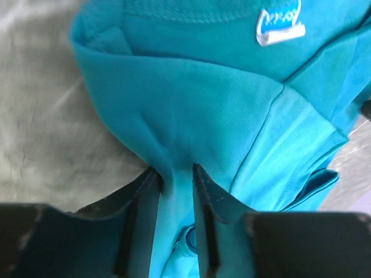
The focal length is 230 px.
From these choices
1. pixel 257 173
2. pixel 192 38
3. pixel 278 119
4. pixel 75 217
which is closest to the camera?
pixel 75 217

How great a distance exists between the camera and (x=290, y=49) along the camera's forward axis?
0.134 m

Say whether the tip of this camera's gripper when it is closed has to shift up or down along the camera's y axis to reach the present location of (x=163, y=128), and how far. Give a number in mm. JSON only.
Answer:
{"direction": "up", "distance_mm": 24}

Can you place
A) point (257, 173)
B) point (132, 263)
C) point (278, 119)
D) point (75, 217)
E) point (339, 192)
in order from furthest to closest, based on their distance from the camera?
point (339, 192) > point (257, 173) > point (278, 119) > point (132, 263) > point (75, 217)

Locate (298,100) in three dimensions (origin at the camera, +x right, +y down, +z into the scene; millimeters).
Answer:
(81, -29, 161)

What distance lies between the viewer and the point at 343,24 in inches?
5.52

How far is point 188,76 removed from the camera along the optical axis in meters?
0.113

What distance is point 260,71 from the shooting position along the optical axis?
0.134 metres

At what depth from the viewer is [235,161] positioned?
169mm

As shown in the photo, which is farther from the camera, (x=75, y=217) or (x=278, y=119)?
(x=278, y=119)

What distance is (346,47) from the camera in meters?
0.150

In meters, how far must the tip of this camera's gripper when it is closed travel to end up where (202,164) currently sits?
0.021

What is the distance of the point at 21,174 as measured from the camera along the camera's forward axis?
0.110 metres

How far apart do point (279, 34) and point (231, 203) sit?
9.6cm

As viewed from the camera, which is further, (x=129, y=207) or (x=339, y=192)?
(x=339, y=192)

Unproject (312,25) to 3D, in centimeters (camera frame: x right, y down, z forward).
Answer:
(7.4, -6.7, 12.9)

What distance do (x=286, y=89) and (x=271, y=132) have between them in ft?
0.110

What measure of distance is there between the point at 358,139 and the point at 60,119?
34.4 cm

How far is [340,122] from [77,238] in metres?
0.238

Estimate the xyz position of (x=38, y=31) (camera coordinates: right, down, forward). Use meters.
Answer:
(-0.051, -0.039, 0.079)

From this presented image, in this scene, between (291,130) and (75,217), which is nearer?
(75,217)

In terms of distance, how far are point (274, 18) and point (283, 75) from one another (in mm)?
40

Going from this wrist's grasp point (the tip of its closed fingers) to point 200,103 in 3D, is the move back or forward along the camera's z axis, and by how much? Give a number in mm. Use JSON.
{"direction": "back", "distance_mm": 24}

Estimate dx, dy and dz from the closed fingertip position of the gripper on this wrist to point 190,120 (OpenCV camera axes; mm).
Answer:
(10, -29, -18)

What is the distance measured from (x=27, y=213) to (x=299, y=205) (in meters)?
0.298

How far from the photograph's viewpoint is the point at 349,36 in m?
0.146

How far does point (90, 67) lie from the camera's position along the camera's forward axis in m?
0.091
